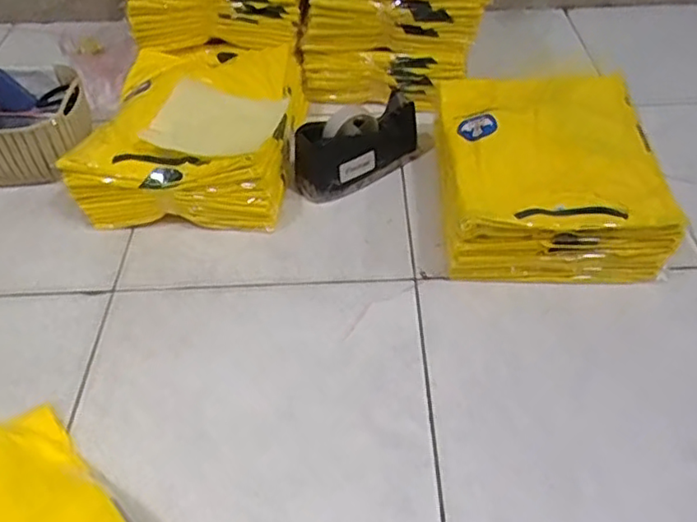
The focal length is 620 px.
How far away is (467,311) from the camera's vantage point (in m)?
0.760

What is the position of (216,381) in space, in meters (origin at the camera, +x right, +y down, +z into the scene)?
(-0.150, 0.137, 0.707)

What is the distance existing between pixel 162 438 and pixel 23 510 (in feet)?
0.492

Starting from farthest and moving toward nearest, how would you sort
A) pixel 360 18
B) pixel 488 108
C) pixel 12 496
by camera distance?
1. pixel 360 18
2. pixel 488 108
3. pixel 12 496

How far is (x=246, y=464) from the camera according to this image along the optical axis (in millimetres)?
643

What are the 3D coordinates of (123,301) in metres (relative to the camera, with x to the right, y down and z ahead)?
(-0.287, 0.052, 0.803)

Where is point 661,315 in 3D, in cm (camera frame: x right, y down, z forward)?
(38.9, 6.8, 74.9)

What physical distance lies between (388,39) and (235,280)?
0.467 metres

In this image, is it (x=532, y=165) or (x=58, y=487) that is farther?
(x=532, y=165)

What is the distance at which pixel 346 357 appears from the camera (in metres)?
0.721

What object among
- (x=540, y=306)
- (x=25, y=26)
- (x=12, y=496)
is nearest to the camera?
(x=12, y=496)

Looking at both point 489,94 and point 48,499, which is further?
point 489,94

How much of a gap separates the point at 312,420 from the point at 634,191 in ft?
1.566

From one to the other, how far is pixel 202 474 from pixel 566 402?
403 millimetres

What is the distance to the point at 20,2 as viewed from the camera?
130.7cm

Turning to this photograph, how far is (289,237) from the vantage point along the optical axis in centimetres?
85.7

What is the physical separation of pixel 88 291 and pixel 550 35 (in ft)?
3.024

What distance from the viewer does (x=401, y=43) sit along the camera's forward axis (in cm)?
98.3

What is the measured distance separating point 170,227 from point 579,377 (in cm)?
57.9

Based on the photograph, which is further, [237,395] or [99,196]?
[99,196]

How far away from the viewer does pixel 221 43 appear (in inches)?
41.13

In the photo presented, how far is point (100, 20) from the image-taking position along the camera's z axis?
4.308 ft

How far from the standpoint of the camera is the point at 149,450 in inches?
26.05
